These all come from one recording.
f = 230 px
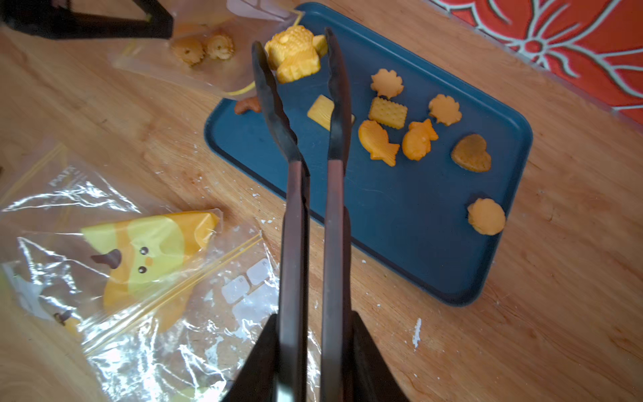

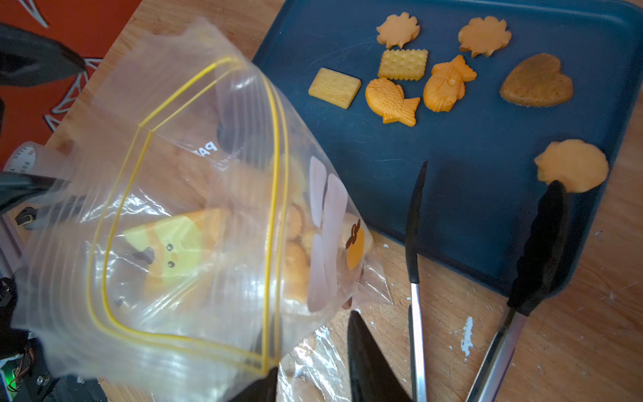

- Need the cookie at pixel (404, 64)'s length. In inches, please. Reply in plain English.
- The longest side of the cookie at pixel (404, 64) is approximately 1.9 in.
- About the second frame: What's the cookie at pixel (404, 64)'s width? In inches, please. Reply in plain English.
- The real-world width of the cookie at pixel (404, 64) is close to 1.3 in.
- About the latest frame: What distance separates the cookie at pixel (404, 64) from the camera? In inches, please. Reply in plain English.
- The distance between the lens and the cookie at pixel (404, 64) is 9.7 in.
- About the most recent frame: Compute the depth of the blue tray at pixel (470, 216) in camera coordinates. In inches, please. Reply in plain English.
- The z-distance from the camera to the blue tray at pixel (470, 216) is 8.0 in.
